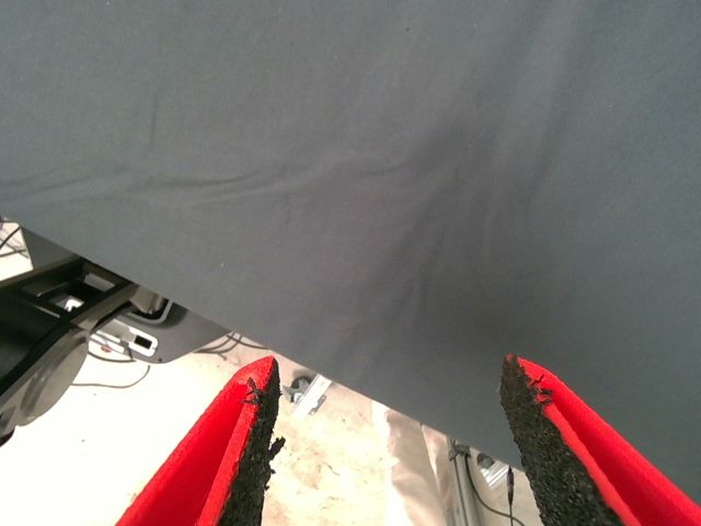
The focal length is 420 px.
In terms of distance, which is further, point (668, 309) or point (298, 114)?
point (668, 309)

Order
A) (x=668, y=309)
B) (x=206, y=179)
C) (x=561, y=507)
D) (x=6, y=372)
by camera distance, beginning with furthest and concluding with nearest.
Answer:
(x=6, y=372) > (x=668, y=309) > (x=206, y=179) > (x=561, y=507)

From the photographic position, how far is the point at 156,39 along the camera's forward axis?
0.191 metres

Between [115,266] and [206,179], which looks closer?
[206,179]

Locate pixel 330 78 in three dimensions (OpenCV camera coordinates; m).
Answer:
(-0.011, -0.090, 0.196)

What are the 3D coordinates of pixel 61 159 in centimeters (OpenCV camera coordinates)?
(-15.2, -5.8, 21.7)

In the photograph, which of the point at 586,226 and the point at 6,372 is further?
the point at 6,372

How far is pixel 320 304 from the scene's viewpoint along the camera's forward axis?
0.820ft

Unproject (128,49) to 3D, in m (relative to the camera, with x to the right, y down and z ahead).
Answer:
(-0.104, -0.102, 0.193)

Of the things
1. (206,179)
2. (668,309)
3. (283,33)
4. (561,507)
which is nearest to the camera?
(561,507)

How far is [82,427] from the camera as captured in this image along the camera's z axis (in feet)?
5.057

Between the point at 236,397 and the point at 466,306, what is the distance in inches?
7.45

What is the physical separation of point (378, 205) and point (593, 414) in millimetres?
163

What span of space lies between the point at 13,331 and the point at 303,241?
16.87 inches

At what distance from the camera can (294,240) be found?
23.3 centimetres

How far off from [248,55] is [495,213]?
5.65 inches

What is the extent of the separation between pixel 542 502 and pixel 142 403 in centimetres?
165.8

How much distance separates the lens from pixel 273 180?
0.218m

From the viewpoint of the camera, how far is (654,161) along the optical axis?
20.6cm

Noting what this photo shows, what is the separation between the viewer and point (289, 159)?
8.40 inches

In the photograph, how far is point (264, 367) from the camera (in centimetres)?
8.5

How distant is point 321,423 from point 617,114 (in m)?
1.459

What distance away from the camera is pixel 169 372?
1.413m
